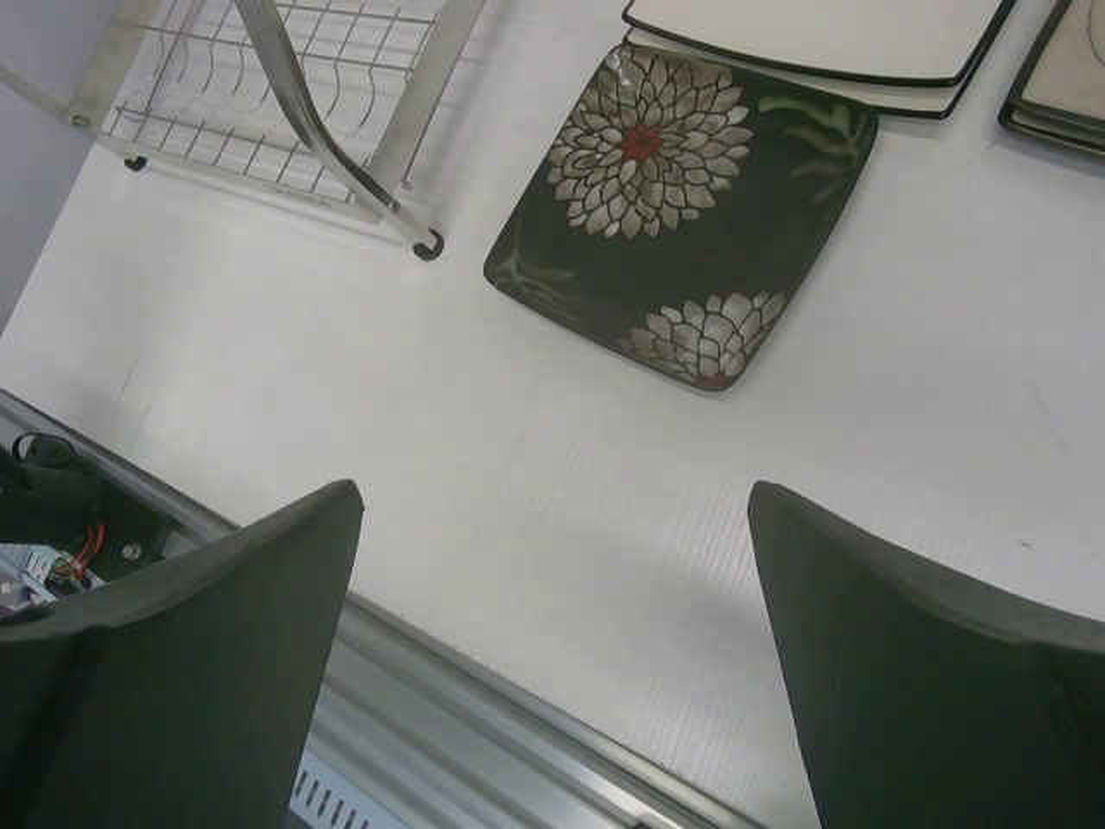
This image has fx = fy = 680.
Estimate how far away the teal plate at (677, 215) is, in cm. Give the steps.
Physical size ≈ 19.6 cm
Opposite edges: (604, 346), (752, 73)
Size in the image = √((752 − 604)² + (346 − 73)²) = 311 px
Depth = focal length × physical size ÷ size in the image = 680 × 19.6 ÷ 311 = 42.9 cm
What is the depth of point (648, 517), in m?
0.402
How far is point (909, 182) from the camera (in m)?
0.387
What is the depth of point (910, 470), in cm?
35.5
